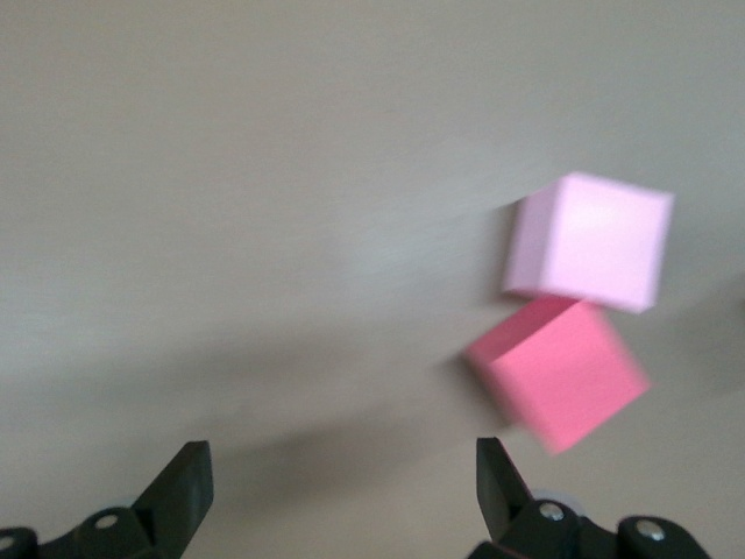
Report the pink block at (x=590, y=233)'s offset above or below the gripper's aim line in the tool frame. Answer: up by 76 millimetres
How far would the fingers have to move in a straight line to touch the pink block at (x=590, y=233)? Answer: 168 millimetres
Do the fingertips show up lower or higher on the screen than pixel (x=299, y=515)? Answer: higher
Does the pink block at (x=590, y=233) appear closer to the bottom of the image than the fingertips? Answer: no
